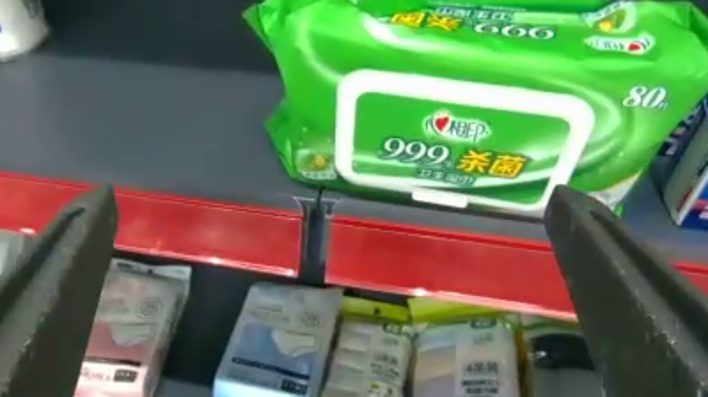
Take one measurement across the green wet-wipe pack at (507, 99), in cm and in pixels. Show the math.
Real span ≈ 18.0 cm
Edges: (284, 83), (686, 113)
Span in the image = sqrt((686 - 284)^2 + (113 - 83)^2) = 403 px
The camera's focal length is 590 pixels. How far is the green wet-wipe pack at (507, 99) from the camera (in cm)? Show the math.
Depth = focal length * real span / span in the image = 590 * 18.0 / 403 = 26.4 cm
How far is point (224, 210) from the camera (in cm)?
34.3
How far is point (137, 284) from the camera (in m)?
0.77
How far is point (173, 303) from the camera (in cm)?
73.8
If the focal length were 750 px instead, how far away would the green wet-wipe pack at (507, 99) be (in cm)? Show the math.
Depth = focal length * real span / span in the image = 750 * 18.0 / 403 = 33.5 cm
